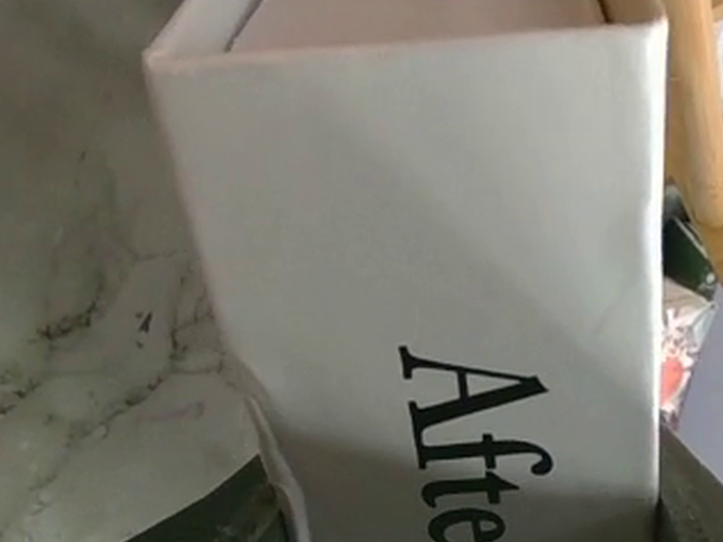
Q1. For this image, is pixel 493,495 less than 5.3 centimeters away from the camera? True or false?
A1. False

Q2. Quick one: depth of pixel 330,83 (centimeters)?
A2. Roughly 8.2 centimeters.

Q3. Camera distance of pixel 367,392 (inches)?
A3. I'd say 3.9 inches.

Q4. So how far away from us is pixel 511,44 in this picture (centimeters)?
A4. It's roughly 7.9 centimeters from the lens.

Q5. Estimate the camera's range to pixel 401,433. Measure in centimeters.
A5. The camera is 10.2 centimeters from pixel 401,433.

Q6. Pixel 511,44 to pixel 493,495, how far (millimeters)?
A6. About 50 millimeters.

